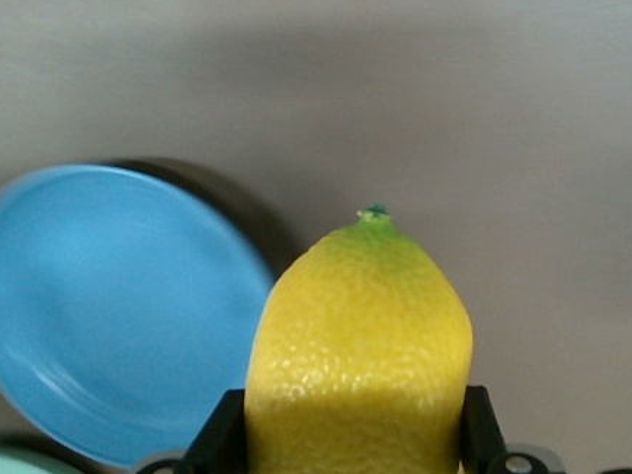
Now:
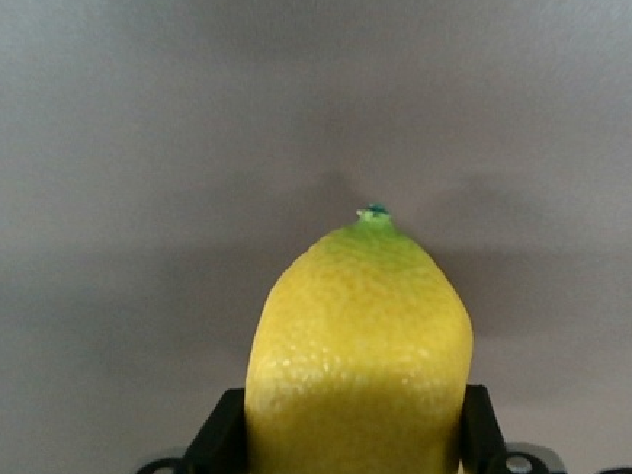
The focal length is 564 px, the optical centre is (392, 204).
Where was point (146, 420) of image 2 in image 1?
[538, 398]
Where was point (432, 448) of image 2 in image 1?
moved
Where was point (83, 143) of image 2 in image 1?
[549, 199]
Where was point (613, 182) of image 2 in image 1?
out of view
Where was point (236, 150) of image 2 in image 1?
out of view
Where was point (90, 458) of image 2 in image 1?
hidden
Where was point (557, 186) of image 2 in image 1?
out of view
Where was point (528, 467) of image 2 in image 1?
on the gripper
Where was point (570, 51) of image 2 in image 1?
out of view
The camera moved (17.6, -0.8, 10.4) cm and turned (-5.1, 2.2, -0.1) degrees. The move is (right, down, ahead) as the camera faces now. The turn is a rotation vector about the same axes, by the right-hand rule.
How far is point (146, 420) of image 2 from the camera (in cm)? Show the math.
Match in image 1: (538, 398)
Lens distortion: small
Corrected for the turn = (538, 398) rotated by (5.1, -2.2, 0.1) degrees = (511, 342)
Parallax in x = 511 - 146 = 365 px
Pixels from centre = 511 - 392 = 119 px
Depth = (focal length * move right - pixels from centre * move ahead) / parallax = (564 * 17.6 - 119 * 10.4) / 365 = (9926.4 - 1237.6) / 365 = 8688.8 / 365 = 23.8 cm
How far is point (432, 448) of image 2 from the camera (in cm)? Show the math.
Match in image 1: it moved, so can't triangulate
Depth ~ 13.9 cm
